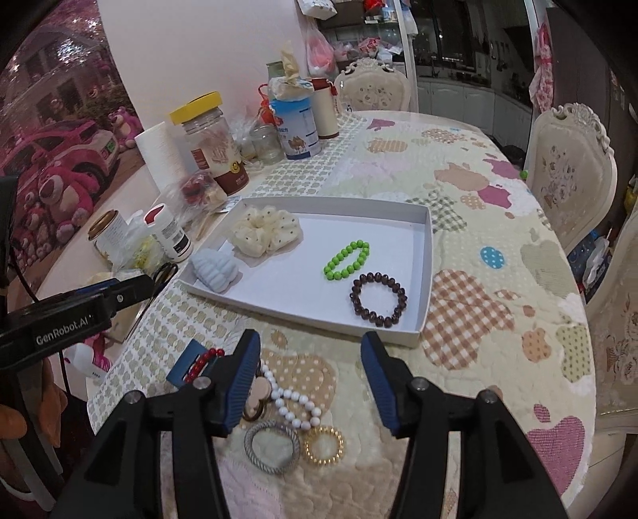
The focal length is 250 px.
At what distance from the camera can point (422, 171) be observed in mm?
444

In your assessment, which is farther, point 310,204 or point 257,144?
point 257,144

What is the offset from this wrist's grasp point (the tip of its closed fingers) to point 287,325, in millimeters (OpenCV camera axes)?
(-25, 25, 153)

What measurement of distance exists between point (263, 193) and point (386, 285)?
1.152 feet

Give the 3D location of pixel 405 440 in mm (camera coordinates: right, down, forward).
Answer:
(89, 153, 171)

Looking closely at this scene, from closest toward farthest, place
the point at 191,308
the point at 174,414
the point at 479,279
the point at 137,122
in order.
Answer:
the point at 174,414, the point at 479,279, the point at 191,308, the point at 137,122

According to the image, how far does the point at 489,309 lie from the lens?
0.747ft

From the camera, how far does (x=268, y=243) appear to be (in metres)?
0.353

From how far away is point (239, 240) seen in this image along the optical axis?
34.9cm

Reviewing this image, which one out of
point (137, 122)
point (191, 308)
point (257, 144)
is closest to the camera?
point (191, 308)

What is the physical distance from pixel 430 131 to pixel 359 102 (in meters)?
0.864

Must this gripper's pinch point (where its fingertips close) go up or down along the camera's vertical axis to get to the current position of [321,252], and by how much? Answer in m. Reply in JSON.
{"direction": "up", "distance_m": 0.066}

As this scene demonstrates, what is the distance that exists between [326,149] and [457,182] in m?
0.353

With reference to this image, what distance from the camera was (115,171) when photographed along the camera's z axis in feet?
1.223

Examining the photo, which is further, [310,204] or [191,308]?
[310,204]

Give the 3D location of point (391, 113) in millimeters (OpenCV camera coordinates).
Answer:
(326, -619, 763)

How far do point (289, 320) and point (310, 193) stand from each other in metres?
0.285

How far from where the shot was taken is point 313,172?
20.60 inches

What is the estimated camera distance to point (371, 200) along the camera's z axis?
1.156 feet

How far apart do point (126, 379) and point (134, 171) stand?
439 mm

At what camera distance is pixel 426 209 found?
321 millimetres

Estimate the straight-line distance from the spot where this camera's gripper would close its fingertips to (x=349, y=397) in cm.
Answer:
12.5

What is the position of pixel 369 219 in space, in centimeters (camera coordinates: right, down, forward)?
(9.7, -8.4, 37.0)

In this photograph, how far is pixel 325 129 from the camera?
63.4cm

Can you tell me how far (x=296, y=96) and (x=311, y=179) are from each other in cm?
21.0

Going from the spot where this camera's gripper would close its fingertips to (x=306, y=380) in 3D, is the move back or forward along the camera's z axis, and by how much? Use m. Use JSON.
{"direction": "forward", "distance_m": 0.105}

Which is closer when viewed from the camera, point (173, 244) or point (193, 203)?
point (173, 244)
